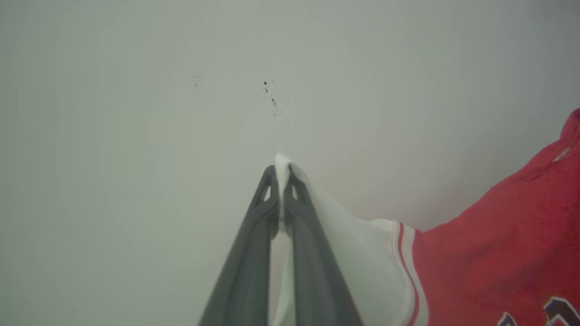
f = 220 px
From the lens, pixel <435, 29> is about 361mm away.
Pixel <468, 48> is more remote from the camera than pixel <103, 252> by 95mm.
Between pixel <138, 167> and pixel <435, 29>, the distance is 533mm.
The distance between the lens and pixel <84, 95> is 360mm.
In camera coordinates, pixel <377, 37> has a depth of 376mm.
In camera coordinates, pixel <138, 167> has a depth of 337mm.
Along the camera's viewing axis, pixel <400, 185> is 343mm out.
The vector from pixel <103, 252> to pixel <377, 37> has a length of 527mm.
